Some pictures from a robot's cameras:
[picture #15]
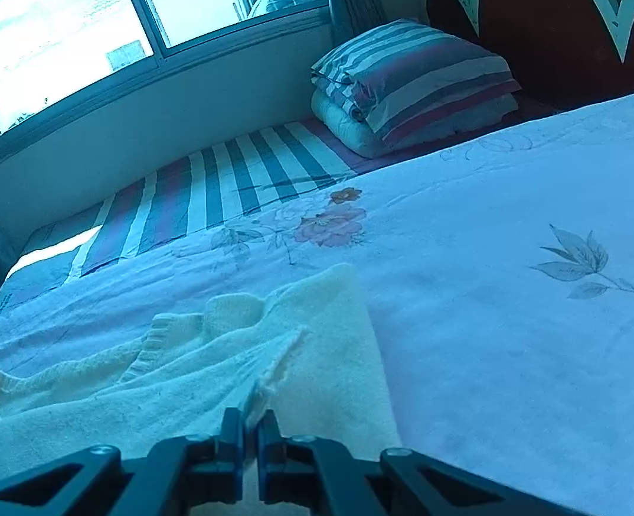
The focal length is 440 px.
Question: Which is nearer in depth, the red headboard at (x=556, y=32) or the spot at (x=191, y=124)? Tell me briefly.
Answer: I'd say the red headboard at (x=556, y=32).

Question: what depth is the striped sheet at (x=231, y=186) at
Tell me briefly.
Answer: Roughly 53.6 in.

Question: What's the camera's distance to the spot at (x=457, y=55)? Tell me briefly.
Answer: The depth is 44.9 in.

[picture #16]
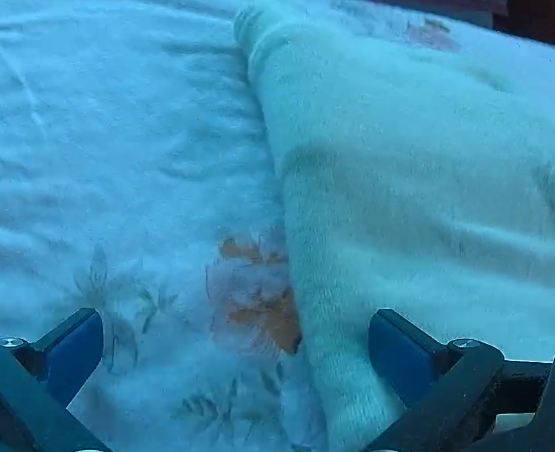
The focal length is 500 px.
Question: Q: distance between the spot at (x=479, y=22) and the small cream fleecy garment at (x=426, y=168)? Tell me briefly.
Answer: Straight line: 54.1 in.

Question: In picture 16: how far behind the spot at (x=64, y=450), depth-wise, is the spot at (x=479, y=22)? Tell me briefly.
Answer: My estimate is 50.5 in.

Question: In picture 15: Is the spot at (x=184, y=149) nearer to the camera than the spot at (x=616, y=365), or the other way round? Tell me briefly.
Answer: The spot at (x=616, y=365) is closer to the camera.

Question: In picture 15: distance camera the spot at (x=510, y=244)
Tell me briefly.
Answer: Roughly 10.7 in.

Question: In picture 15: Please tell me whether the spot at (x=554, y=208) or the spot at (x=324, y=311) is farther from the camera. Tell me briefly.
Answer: The spot at (x=554, y=208) is more distant.

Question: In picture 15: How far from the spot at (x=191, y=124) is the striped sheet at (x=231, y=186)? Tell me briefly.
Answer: Approximately 22.8 in.

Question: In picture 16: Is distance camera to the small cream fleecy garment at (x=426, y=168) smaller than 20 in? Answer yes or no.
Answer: Yes

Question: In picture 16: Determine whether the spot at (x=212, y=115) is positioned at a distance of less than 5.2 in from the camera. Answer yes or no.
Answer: No

